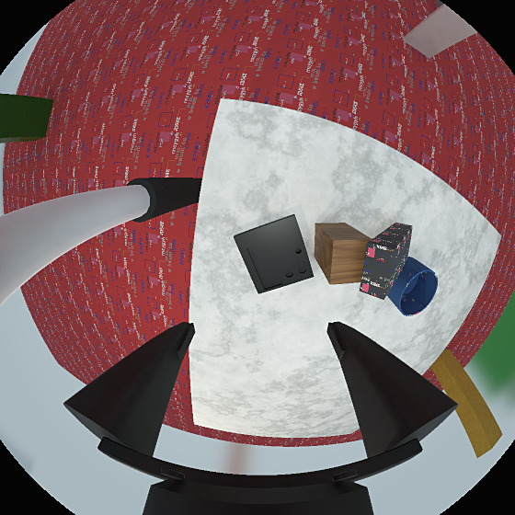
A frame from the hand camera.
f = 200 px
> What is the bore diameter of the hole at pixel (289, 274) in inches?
0.6 inches
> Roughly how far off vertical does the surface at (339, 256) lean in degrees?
90°
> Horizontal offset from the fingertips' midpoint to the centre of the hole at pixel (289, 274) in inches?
4.1 inches
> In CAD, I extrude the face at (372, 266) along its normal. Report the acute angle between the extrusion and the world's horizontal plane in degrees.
43°
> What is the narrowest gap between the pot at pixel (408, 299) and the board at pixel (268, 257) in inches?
7.0 inches
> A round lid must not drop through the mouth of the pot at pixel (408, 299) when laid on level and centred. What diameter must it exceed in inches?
4.2 inches
